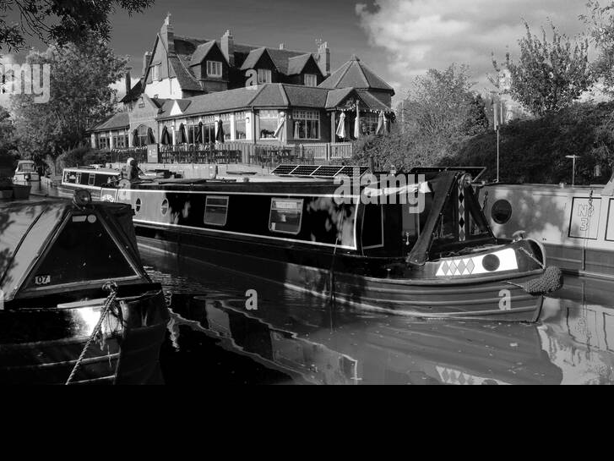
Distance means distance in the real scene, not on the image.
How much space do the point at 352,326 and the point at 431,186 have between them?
2569 millimetres

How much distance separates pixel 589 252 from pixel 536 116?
10.5 meters

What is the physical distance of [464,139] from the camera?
22.4 metres

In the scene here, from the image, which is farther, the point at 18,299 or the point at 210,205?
the point at 210,205

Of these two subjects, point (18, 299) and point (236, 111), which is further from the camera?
point (236, 111)

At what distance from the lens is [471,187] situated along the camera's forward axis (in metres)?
10.4

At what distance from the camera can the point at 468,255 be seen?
9.35 meters

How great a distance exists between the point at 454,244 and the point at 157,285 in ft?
16.0

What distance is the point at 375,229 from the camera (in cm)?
1053

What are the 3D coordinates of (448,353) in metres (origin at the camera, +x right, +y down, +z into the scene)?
(1.78, 1.55, 8.11)

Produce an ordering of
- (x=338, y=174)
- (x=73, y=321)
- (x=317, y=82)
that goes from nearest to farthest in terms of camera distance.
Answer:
1. (x=73, y=321)
2. (x=338, y=174)
3. (x=317, y=82)

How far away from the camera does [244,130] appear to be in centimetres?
4298

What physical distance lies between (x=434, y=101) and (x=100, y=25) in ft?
56.6

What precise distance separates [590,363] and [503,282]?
184cm

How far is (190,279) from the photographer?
13750 mm

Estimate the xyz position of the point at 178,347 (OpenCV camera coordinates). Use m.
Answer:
(-1.69, 1.56, 9.01)

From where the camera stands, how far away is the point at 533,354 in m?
7.96

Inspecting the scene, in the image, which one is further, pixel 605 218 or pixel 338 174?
pixel 338 174

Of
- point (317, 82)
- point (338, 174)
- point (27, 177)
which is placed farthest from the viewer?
point (317, 82)

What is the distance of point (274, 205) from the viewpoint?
1233 cm

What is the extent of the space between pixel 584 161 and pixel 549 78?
3715 mm

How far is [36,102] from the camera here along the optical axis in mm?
53166
